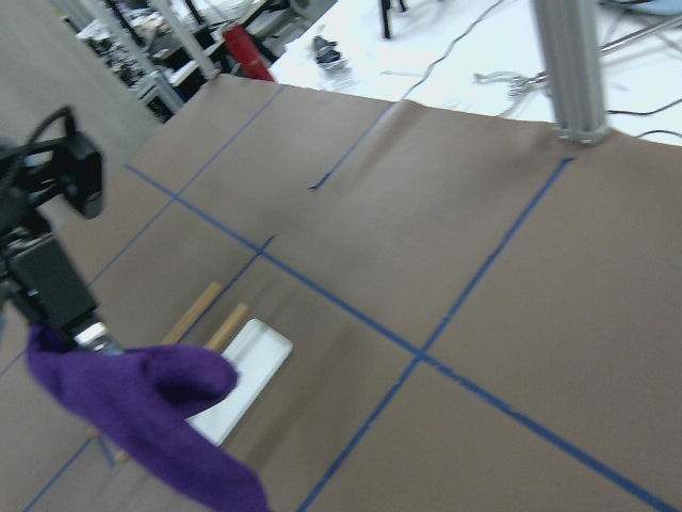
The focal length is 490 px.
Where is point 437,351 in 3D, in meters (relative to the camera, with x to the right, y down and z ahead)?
(0.117, 0.119, 0.607)

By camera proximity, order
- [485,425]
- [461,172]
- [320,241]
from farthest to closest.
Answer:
[320,241] > [461,172] > [485,425]

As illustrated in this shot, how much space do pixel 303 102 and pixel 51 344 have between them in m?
0.809

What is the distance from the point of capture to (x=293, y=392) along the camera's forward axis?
0.668 metres

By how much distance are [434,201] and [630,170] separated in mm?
262

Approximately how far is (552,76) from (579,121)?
77 millimetres

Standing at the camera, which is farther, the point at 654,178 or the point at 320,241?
the point at 320,241

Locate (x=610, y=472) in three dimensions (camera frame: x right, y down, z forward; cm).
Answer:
(24.8, 20.2, 45.5)

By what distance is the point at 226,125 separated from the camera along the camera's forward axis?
1233 millimetres

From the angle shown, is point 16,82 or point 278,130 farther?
point 16,82

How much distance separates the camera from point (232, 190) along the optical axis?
104.1 cm

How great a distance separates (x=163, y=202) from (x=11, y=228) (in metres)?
0.724

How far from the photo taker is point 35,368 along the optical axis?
0.441 meters

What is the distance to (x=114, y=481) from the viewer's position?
0.716m

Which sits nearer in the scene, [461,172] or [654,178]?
[654,178]

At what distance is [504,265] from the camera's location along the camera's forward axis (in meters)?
0.636

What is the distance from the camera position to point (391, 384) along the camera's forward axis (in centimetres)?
60.9

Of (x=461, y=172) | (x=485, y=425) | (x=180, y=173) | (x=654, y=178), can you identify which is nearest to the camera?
(x=485, y=425)

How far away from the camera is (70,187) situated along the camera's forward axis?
488 mm

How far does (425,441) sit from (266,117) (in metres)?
0.852

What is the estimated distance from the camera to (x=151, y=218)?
1126mm

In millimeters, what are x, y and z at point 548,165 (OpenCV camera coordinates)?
(291, -125, 696)

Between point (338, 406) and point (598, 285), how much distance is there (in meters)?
0.343
